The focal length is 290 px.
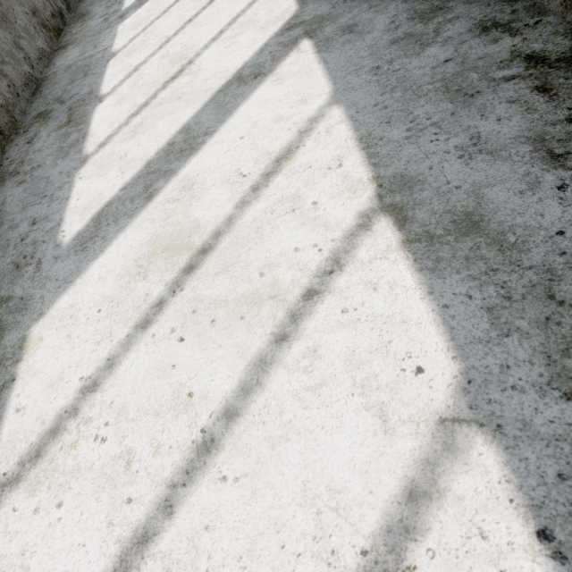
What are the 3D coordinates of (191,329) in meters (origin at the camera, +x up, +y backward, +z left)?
(-0.16, -1.05, 0.35)

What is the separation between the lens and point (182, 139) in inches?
64.0

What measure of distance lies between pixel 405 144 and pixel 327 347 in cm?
89

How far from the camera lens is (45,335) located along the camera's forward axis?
1239 mm

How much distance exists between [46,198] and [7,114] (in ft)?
4.43

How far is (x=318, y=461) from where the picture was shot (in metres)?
0.77

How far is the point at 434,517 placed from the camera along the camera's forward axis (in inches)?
25.9

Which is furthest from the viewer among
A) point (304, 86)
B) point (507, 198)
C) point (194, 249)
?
point (304, 86)

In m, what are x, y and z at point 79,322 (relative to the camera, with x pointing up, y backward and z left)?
(-0.15, -1.22, 0.88)

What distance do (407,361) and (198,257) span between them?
2.87ft

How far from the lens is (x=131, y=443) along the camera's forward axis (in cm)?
92

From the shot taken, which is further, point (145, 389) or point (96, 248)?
point (96, 248)

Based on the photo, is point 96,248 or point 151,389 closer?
point 151,389

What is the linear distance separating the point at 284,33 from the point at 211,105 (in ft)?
2.39

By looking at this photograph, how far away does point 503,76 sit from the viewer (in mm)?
1188

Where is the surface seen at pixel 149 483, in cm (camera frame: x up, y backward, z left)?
(-59, -86, 41)

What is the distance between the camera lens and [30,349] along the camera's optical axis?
1.23m

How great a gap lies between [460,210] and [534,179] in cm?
25

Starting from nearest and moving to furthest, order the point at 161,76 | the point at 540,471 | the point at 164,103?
the point at 540,471 < the point at 164,103 < the point at 161,76

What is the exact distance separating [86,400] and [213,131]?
1416 millimetres

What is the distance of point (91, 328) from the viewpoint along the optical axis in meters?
1.19

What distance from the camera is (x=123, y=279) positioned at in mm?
1262

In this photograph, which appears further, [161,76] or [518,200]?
[161,76]
